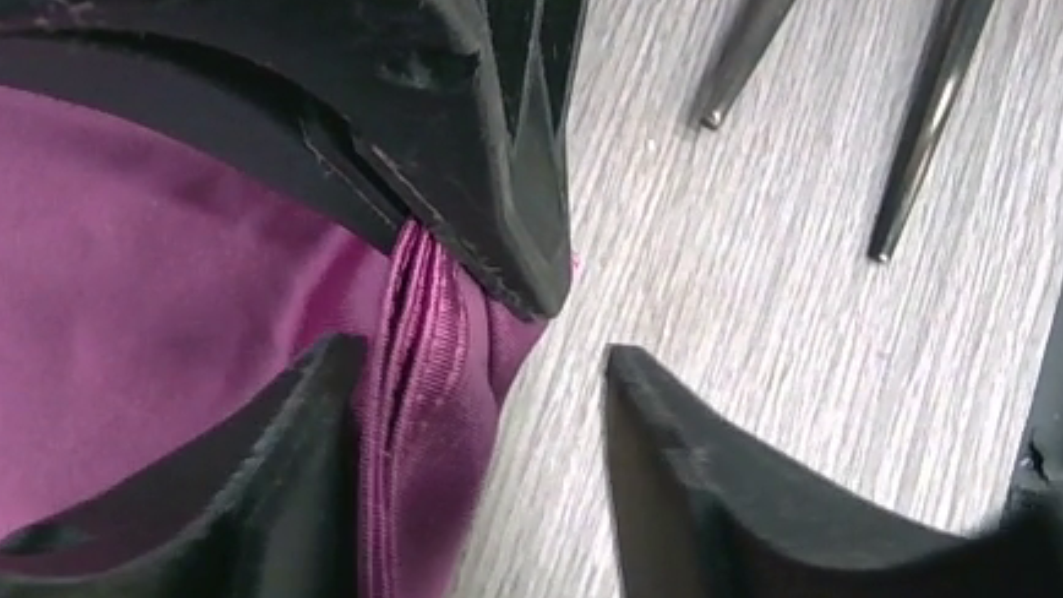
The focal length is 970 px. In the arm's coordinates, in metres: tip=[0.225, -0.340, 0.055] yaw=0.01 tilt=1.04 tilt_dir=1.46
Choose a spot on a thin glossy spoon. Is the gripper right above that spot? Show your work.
Thin glossy spoon: pixel (954, 37)
Going straight down, the gripper lands at: (480, 358)
Offset right in the picture: about 0.119 m
Offset up in the picture: about 0.076 m
Picture right, in the arm's axes = (cos(yaw), sin(yaw)) = (cos(0.01), sin(0.01)) = (1.000, 0.010)
Picture up, in the arm's axes = (-sin(yaw), cos(yaw)) = (-0.010, 1.000)
Move = offset right * picture right + offset up * picture up = 0.119 * (1.000, 0.010) + 0.076 * (-0.010, 1.000) = (0.118, 0.077) m
New position = tip + move = (0.225, -0.340) + (0.118, 0.077) = (0.343, -0.263) m
Distance to move = sqrt(0.118^2 + 0.077^2) = 0.141 m
Lined up (within 0.02 m)? 0.141 >= 0.02, so no
